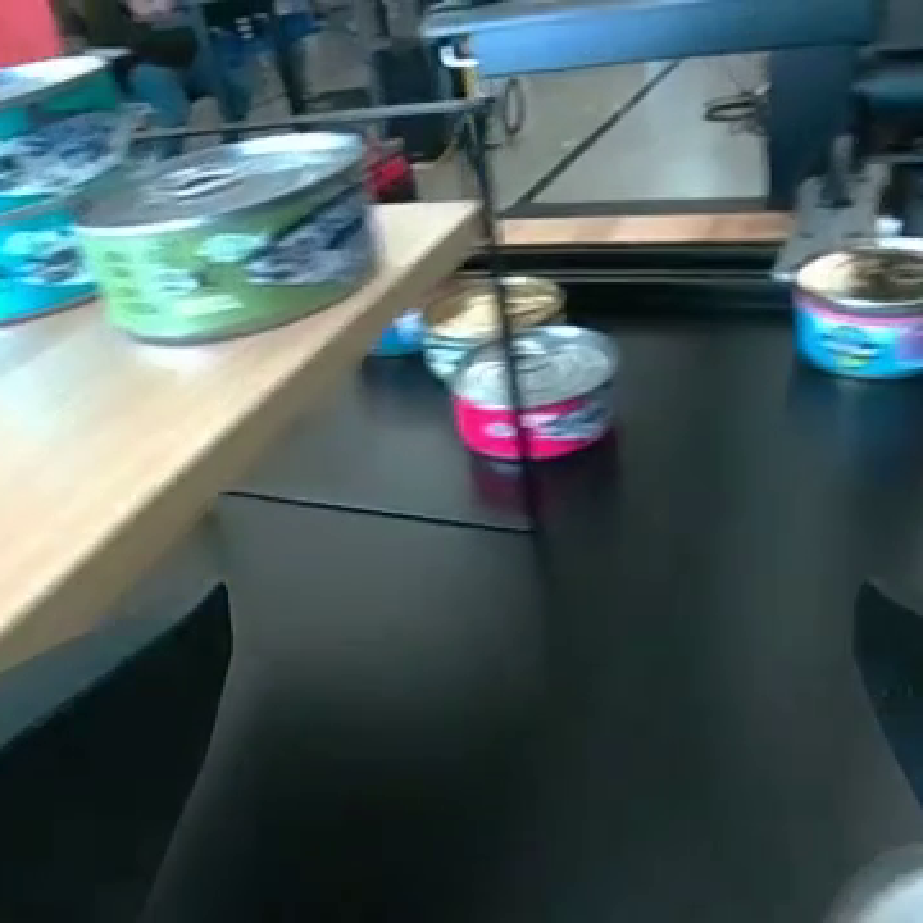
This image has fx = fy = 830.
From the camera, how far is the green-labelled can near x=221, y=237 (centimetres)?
21.2 centimetres
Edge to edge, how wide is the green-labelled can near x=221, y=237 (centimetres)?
7.8 centimetres
